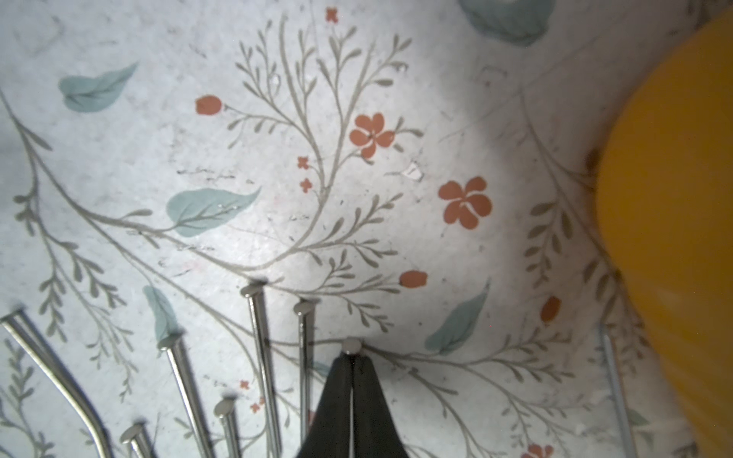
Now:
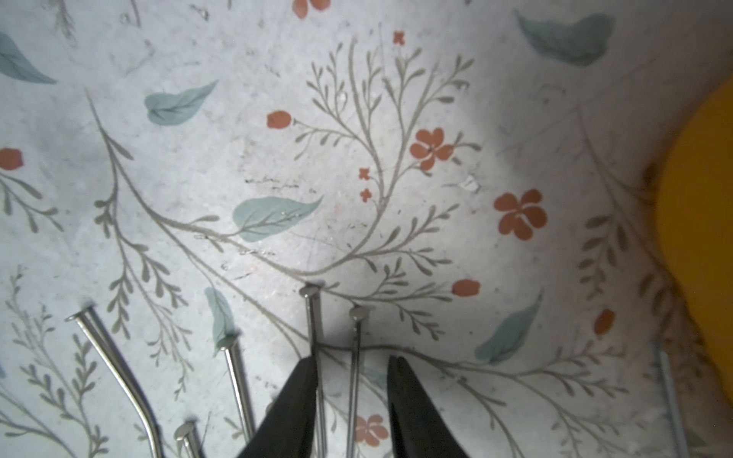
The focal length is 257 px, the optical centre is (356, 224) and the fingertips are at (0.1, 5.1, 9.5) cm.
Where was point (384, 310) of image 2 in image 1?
[331, 304]
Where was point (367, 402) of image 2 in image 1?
[319, 397]
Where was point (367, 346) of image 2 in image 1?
[315, 341]
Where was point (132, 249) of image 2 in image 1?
[60, 248]
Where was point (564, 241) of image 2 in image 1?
[509, 229]
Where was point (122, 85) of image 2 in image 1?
[32, 67]
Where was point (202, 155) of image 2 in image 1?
[129, 145]
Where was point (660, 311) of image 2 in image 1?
[603, 296]
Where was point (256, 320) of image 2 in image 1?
[200, 318]
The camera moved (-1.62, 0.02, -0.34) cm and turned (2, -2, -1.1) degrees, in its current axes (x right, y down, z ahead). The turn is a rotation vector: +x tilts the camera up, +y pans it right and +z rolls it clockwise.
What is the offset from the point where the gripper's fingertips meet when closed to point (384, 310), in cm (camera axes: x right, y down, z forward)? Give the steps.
Match in image 1: (331, 304)
Lens distortion: small
Without the rotation = (331, 304) rotated by (-2, 2, 1.1) degrees = (338, 313)
Shift in x = 338 - 384 = -46 px
Pixels from centre = 338 - 356 = -18 px
Depth = (focal length × move right - pixels from centre × move ahead) / shift = (257 × (-1.62) - (-18) × (-0.34)) / (-46) = (-416.34 - 6.12) / (-46) = -422.46 / (-46) = 9.2 cm
Right of the camera ≈ 1.0 cm
Down from the camera ≈ 2.9 cm
Offset = (right, down, depth) - fingertips = (1.0, 2.9, 9.2) - (0.1, 5.1, 9.5) = (0.9, -2.2, -0.3) cm
Between the fingers? no
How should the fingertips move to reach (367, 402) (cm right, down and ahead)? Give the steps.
Match in image 1: (319, 397)
Lens distortion: small
Without the rotation = (319, 397) rotated by (-2, 2, 1.1) degrees = (324, 409)
Shift in x = 324 - 367 = -43 px
Pixels from centre = 324 - 356 = -32 px
Depth = (focal length × move right - pixels from centre × move ahead) / shift = (257 × (-1.62) - (-32) × (-0.34)) / (-43) = (-416.34 - 10.88) / (-43) = -427.22 / (-43) = 9.9 cm
Right of the camera ≈ 0.5 cm
Down from the camera ≈ 6.5 cm
Offset = (right, down, depth) - fingertips = (0.5, 6.5, 9.9) - (0.1, 5.1, 9.5) = (0.4, 1.4, 0.4) cm
Between the fingers? maybe
